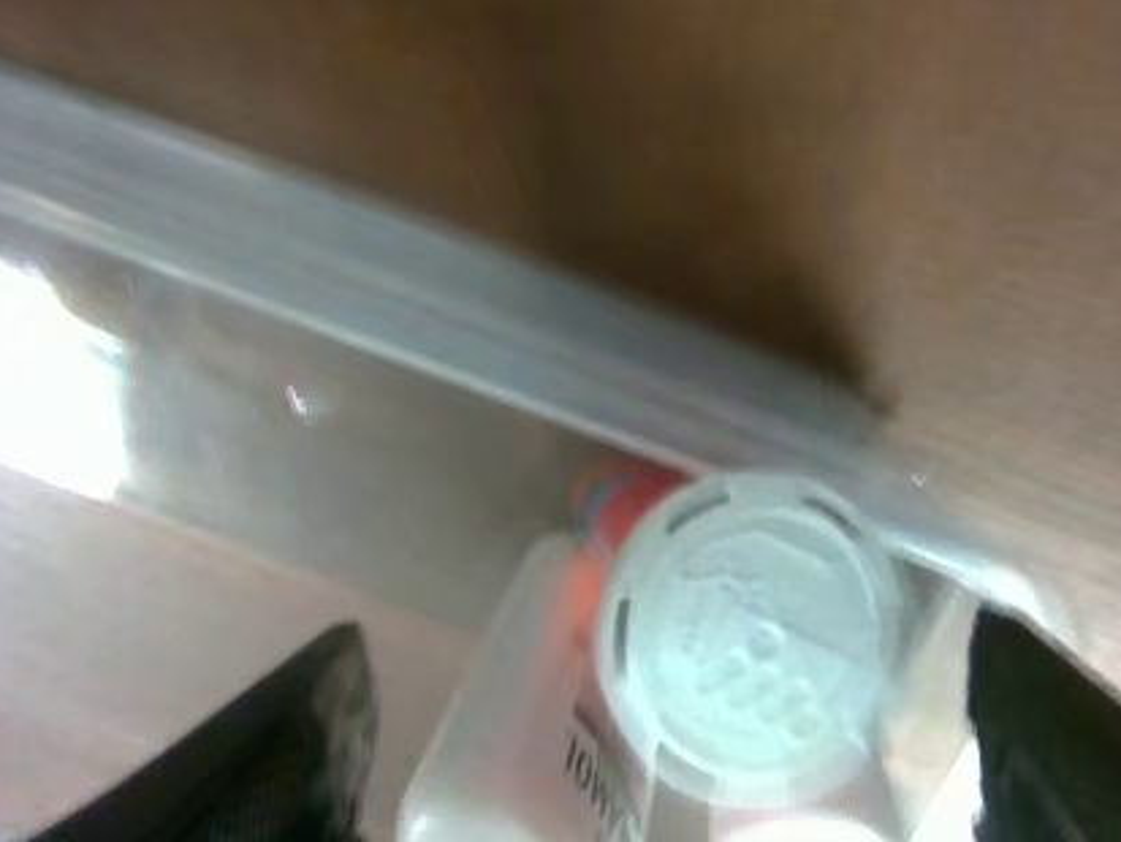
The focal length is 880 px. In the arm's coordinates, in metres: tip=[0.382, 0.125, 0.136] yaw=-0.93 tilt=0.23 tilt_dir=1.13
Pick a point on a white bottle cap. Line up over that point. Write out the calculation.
White bottle cap: pixel (747, 642)
Going straight down, the gripper lands at: (662, 528)
Gap right in the picture ~ 0.012 m
Gap up in the picture ~ -0.017 m
Picture right, in the arm's axes = (cos(yaw), sin(yaw)) = (cos(-0.93), sin(-0.93)) = (0.598, -0.802)
Picture up, in the arm's axes = (-sin(yaw), cos(yaw)) = (0.802, 0.598)
Move = gap right * picture right + gap up * picture up = 0.012 * (0.598, -0.802) + (-0.017) * (0.802, 0.598) = (-0.006, -0.020) m
New position = tip + move = (0.382, 0.125) + (-0.006, -0.020) = (0.376, 0.105) m
Length of the move = sqrt((-0.006)**2 + (-0.020)**2) = 0.021 m
Lined up to begin with (within 0.02 m)? 0.021 >= 0.02, so no
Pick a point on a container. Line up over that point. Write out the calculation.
Container: pixel (199, 416)
Going straight down, the gripper lands at: (662, 528)
Gap right in the picture ~ -0.144 m
Gap up in the picture ~ -0.021 m (measured in the arm's xy plane; from this camera angle, the point appears above the landing spot)
Picture right, in the arm's axes = (cos(yaw), sin(yaw)) = (cos(-0.93), sin(-0.93)) = (0.598, -0.802)
Picture up, in the arm's axes = (-sin(yaw), cos(yaw)) = (0.802, 0.598)
Move = gap right * picture right + gap up * picture up = -0.144 * (0.598, -0.802) + (-0.021) * (0.802, 0.598) = (-0.103, 0.103) m
New position = tip + move = (0.382, 0.125) + (-0.103, 0.103) = (0.279, 0.228) m
Length of the move = sqrt((-0.103)**2 + 0.103**2) = 0.146 m
Lined up to begin with (within 0.02 m)? 0.146 >= 0.02, so no
